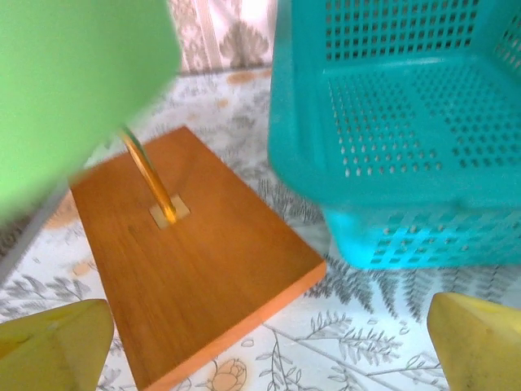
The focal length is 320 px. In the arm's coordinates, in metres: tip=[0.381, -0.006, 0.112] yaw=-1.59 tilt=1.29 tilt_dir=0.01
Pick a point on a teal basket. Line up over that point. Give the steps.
Teal basket: pixel (395, 116)
Going straight down, the gripper lands: below the image
Error right in the image ≈ 0.119 m
Error up in the image ≈ 0.237 m
Image right, in the arm's axes = (cos(yaw), sin(yaw)) = (cos(-1.59), sin(-1.59)) = (-0.019, -1.000)
Image up, in the arm's axes = (-sin(yaw), cos(yaw)) = (1.000, -0.019)
Move = error right * image right + error up * image up = 0.119 * (-0.019, -1.000) + 0.237 * (1.000, -0.019) = (0.235, -0.124) m
New position = tip + move = (0.381, -0.006) + (0.235, -0.124) = (0.616, -0.130) m
Length of the move = sqrt(0.235^2 + (-0.124)^2) = 0.266 m
Lined up to begin with (within 0.02 m)? 0.266 >= 0.02, so no
